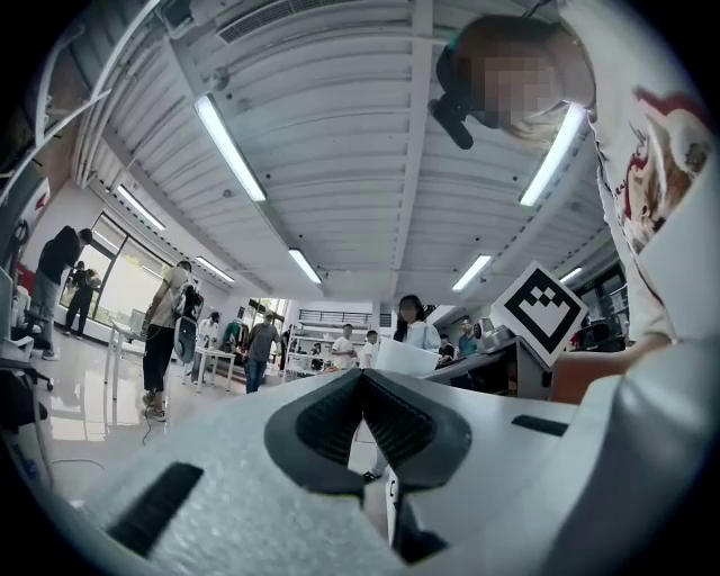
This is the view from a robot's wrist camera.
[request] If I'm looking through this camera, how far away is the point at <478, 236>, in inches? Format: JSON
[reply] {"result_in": 98.2}
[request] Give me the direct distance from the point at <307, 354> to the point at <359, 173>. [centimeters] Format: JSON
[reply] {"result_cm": 395.8}
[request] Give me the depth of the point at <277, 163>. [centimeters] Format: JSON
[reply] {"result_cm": 163.7}
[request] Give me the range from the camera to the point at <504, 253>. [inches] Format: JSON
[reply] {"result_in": 105.3}
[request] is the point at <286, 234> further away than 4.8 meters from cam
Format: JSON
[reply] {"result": false}
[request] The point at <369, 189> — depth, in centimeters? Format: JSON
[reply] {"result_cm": 197.4}
